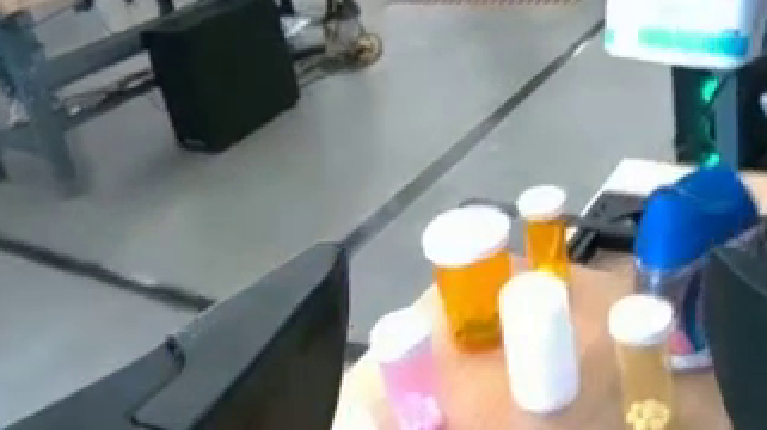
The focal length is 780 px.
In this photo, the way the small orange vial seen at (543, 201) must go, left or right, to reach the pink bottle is left.
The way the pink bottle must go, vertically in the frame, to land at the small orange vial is up.
